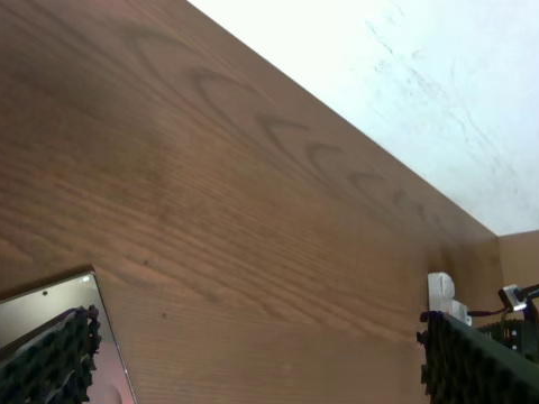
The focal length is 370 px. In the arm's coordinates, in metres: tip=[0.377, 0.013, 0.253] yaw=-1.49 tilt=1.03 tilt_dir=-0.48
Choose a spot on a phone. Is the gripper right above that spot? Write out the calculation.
Phone: at (20, 313)
Going straight down, the gripper lands at: (39, 332)
Gap right in the picture ≈ -0.016 m
Gap up in the picture ≈ 0.013 m
Picture right, in the arm's axes = (cos(yaw), sin(yaw)) = (cos(-1.49), sin(-1.49)) = (0.081, -0.997)
Picture up, in the arm's axes = (-sin(yaw), cos(yaw)) = (0.997, 0.081)
Move = gap right × picture right + gap up × picture up = -0.016 × (0.081, -0.997) + 0.013 × (0.997, 0.081) = (0.012, 0.017) m
Target = tip + move = (0.377, 0.013) + (0.012, 0.017) = (0.389, 0.030) m
Length of the move = √(0.012² + 0.017²) = 0.021 m
Lined up (within 0.02 m)? 0.021 ≥ 0.02, so no
